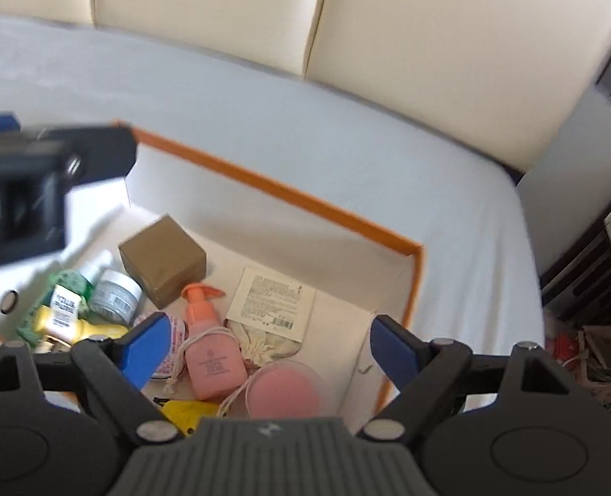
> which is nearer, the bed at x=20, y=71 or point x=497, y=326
Point x=497, y=326
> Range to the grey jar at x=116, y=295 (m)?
0.278 meters
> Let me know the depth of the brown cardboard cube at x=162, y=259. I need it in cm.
31.7 centimeters
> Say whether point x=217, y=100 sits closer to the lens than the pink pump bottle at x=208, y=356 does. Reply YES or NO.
NO
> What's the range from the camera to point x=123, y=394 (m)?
0.066 meters
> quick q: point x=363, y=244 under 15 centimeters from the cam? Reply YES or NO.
NO
